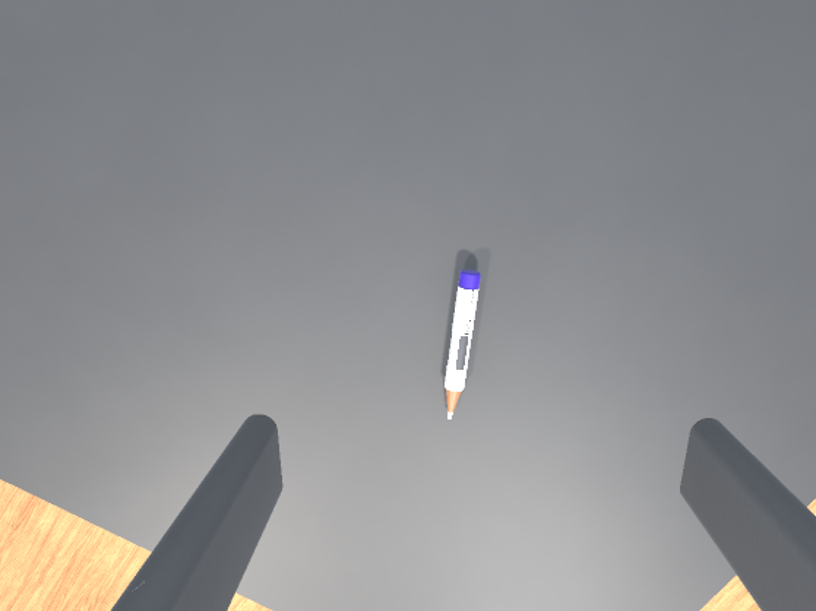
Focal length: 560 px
the point at (x=220, y=418) offset left or right of the gripper: Left 0.156 m
the marker fingertip range: 0.236 m
range to the point at (x=202, y=133) from gripper tips: 0.287 m
the point at (x=220, y=418) distance along gripper axis: 0.239 m
